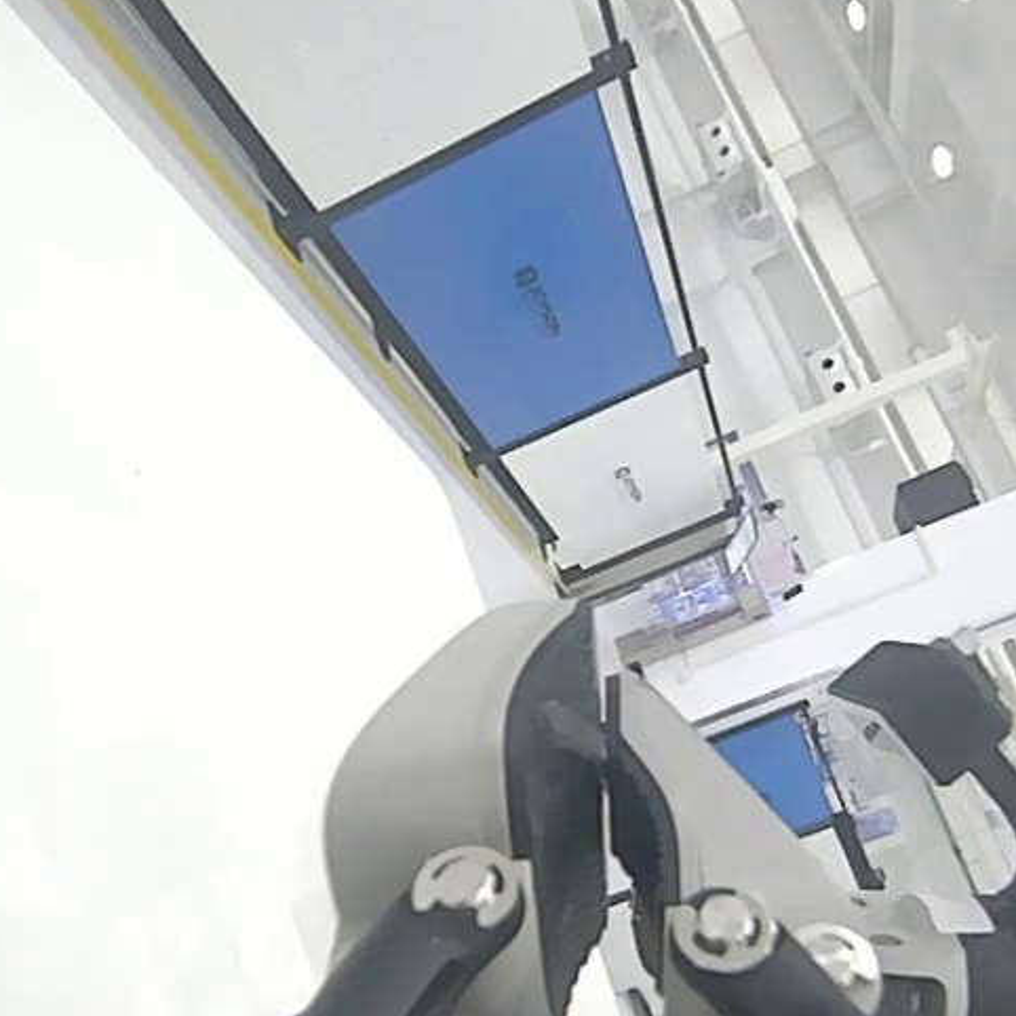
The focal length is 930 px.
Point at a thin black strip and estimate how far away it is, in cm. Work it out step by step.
Location: (608, 68)
Edges: (336, 223), (630, 53)
Apparent span = √((630 − 336)² + (223 − 53)²) = 340 px
True span ≈ 70.1 cm
Distance = focal length × true span ÷ apparent span = 930 × 70.1 ÷ 340 = 191.7 cm
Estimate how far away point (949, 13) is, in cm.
426.2
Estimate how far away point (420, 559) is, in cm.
64.9
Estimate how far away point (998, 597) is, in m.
3.190
